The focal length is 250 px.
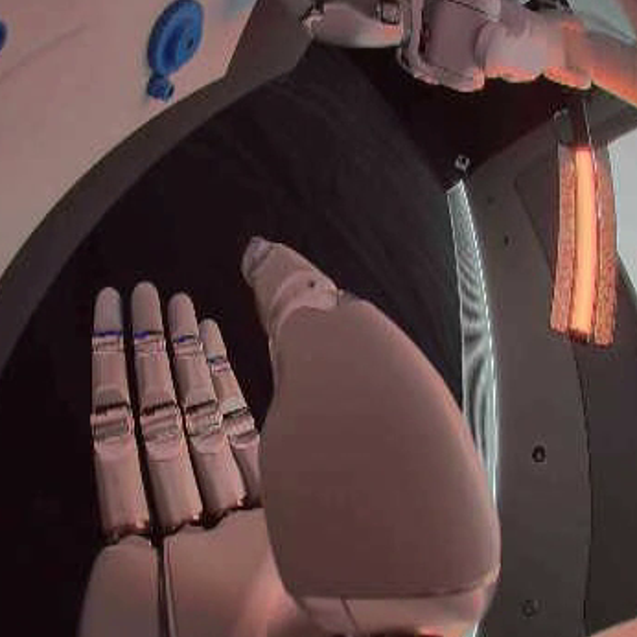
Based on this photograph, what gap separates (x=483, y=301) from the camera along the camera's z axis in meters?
1.59

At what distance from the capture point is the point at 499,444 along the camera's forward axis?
1139mm

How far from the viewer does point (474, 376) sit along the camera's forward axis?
1.37m

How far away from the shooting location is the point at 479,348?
4.808ft

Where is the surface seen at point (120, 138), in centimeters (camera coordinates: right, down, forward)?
(-18.0, -14.6, 16.8)

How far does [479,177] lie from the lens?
205.6cm

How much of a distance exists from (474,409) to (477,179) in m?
1.82

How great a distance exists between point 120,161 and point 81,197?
0.196ft

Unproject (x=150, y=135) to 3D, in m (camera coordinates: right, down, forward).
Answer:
(-0.197, -0.189, 0.232)

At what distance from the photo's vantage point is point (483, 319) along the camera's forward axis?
153.6 centimetres

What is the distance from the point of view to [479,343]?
1.49 meters

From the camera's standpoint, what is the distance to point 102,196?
0.20 meters

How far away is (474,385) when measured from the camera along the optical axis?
4.402 feet

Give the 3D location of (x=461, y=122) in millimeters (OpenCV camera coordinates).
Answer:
(1396, -1543, 1965)
